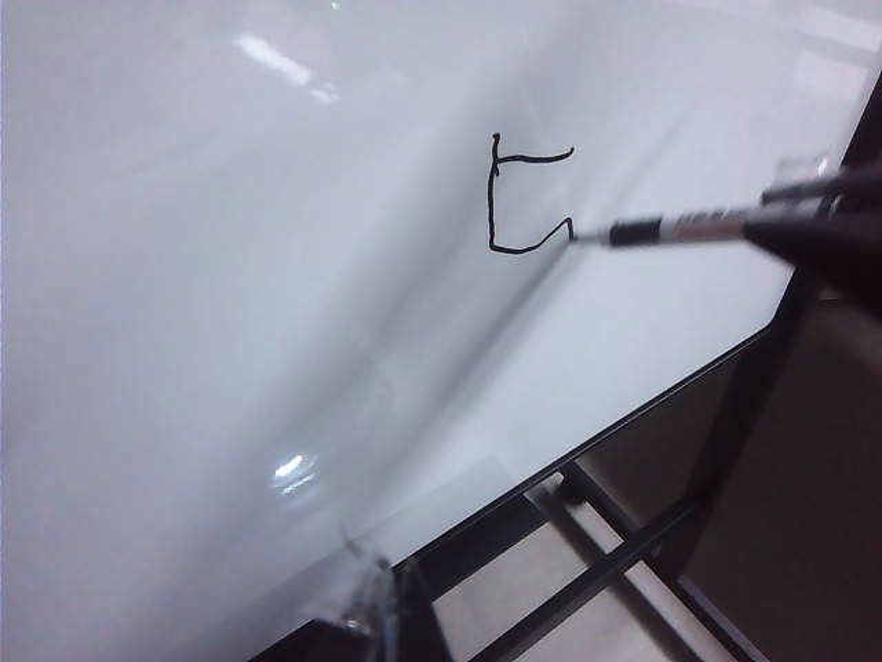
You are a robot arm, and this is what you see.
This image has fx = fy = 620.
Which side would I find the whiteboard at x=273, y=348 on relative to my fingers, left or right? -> left
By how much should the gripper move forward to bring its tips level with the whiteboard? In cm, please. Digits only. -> 16.9
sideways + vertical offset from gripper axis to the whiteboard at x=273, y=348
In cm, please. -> 7.0 left / 5.9 down
